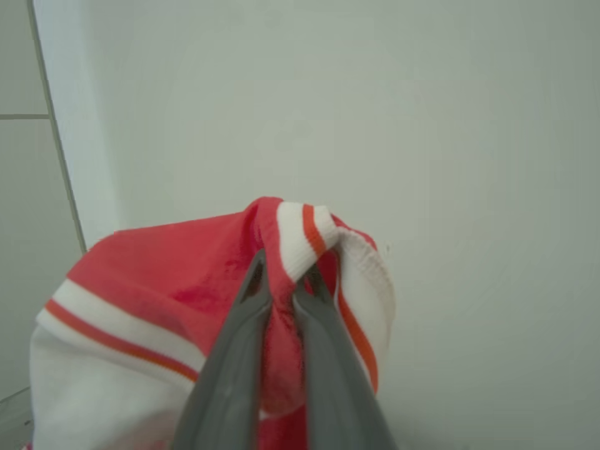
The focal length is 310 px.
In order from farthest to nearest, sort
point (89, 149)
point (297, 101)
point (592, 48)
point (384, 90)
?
point (89, 149)
point (297, 101)
point (384, 90)
point (592, 48)

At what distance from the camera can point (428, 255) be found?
43.2 cm

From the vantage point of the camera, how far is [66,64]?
27.66 inches

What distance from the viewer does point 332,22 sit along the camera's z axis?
1.394ft

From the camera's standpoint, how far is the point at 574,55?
313mm

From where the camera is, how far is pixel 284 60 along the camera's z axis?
0.471 meters

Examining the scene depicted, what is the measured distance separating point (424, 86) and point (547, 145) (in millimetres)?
153

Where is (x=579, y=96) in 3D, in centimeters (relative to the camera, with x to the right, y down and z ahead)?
(28.9, -13.3, 31.8)

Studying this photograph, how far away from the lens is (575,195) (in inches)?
13.23

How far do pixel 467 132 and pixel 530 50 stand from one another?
3.83 inches

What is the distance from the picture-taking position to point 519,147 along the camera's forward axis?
0.353 metres

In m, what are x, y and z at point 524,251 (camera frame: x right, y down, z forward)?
(0.279, 0.033, 0.375)

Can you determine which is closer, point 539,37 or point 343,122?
point 539,37

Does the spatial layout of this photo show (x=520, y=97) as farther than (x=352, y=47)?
No

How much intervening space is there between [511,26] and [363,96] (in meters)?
0.173

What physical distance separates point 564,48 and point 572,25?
0.022 m

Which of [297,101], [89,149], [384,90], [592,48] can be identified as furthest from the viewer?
[89,149]

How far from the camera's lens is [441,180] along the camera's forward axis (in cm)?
40.4

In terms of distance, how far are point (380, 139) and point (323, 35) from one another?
0.162 m

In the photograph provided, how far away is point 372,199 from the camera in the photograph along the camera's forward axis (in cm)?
45.3

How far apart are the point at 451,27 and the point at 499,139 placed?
13.9 cm

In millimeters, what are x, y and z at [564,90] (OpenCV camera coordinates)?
(276, -141, 323)

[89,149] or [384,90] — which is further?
[89,149]
